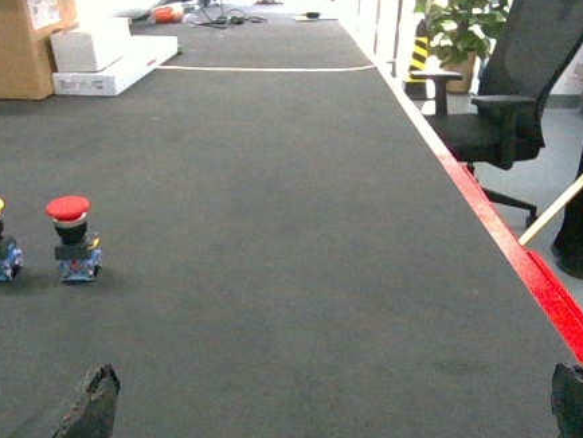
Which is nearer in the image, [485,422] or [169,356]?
[485,422]

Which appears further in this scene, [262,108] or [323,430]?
[262,108]

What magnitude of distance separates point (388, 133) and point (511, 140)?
1.27 m

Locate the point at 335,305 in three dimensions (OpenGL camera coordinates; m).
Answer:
(0.040, -0.081, -0.496)

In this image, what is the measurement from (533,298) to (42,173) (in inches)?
26.47

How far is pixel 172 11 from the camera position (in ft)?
7.54

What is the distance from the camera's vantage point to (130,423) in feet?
1.18

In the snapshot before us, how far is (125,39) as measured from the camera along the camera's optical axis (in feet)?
4.46

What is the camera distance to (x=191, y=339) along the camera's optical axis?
445mm

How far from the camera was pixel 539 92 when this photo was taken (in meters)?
2.09

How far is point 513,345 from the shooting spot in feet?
1.47

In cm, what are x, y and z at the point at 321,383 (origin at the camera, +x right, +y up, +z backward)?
(2.3, -12.5, -40.1)

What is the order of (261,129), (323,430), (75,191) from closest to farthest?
(323,430)
(75,191)
(261,129)

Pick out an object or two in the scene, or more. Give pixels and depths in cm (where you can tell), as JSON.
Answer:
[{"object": "red strip", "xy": [542, 297], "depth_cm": 51.9}, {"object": "black office chair", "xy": [517, 81]}]

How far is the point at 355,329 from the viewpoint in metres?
0.46

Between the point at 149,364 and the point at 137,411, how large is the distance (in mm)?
49

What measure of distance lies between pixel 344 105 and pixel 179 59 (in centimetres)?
63.6

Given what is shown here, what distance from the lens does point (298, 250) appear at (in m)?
0.59
